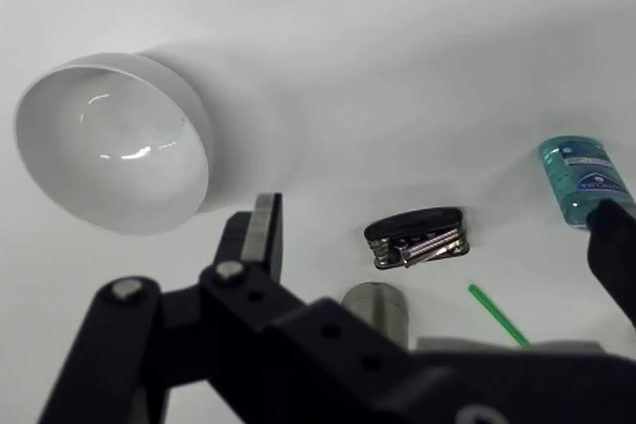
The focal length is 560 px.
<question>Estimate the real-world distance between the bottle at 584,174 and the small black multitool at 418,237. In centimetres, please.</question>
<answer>Just about 14.8 centimetres.</answer>
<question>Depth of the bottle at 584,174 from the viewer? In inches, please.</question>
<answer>Close to 16.0 inches.</answer>
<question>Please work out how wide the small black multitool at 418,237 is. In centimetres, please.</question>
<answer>I'd estimate 4.6 centimetres.</answer>
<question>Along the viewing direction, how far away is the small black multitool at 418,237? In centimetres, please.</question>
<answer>Depth: 49.6 centimetres.</answer>
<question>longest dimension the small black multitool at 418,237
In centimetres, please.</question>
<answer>I'd put the small black multitool at 418,237 at 8.6 centimetres.</answer>
